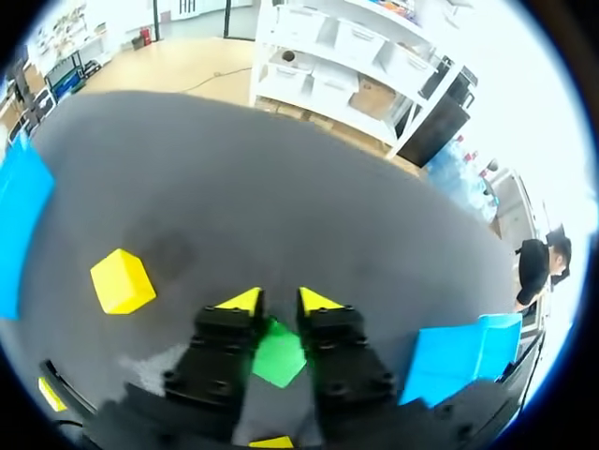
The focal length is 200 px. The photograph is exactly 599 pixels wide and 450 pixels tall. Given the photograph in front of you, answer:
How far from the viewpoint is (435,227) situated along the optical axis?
178 mm

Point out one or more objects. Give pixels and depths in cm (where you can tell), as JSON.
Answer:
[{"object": "yellow cube", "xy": [121, 279]}, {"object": "table", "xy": [187, 187], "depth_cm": 14.1}, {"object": "green cube", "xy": [277, 356], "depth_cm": 8.7}]

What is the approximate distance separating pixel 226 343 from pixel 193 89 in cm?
187.2

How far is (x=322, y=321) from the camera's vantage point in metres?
0.074

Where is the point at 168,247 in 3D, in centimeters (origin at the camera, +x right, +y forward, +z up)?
(-8.4, 12.1, -2.0)

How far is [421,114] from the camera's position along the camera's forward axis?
3.044 feet

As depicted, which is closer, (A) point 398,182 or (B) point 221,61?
(A) point 398,182

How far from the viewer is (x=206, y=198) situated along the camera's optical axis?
0.464ft

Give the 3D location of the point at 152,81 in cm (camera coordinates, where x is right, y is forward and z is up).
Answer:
(-142.3, 131.9, 144.7)

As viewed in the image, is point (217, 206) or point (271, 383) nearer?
point (271, 383)

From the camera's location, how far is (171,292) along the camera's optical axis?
0.359ft

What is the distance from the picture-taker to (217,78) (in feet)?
4.604

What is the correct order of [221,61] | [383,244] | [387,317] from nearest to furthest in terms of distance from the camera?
1. [387,317]
2. [383,244]
3. [221,61]

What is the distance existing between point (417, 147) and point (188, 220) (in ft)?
5.363

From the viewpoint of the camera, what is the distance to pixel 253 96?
47.71 inches

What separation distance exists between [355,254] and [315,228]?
1.47 inches

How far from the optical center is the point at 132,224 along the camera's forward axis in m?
0.120

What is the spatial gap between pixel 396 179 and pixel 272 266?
0.530 ft
